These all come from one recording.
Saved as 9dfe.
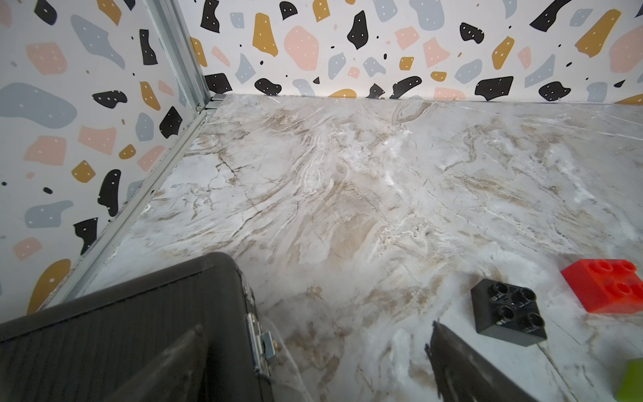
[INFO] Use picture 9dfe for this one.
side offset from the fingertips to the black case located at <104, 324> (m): left 0.105
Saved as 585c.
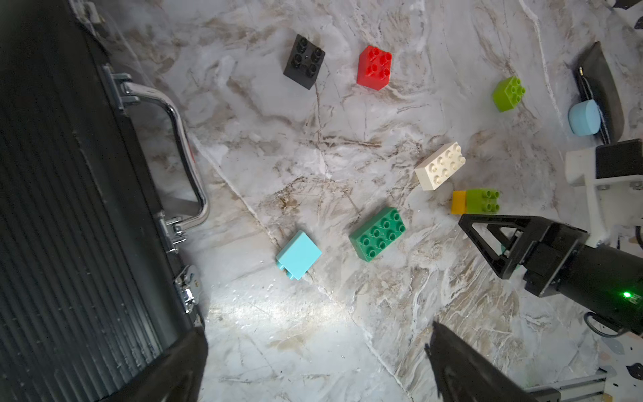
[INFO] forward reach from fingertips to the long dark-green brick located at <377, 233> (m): 0.159
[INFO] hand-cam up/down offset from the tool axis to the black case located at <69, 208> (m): up 0.028
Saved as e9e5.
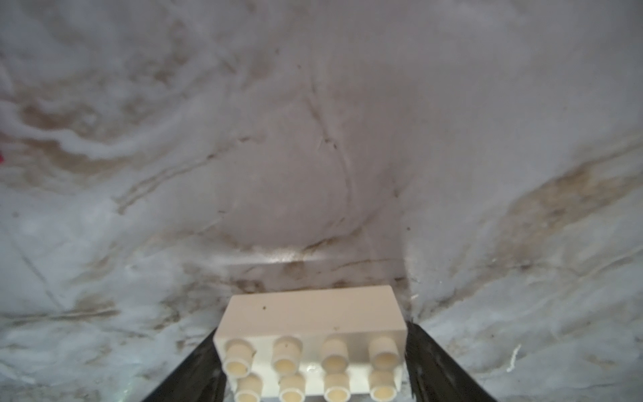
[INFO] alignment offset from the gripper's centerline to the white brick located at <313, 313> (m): left 0.002 / up 0.022
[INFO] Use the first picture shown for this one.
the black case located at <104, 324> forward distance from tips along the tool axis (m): 0.013
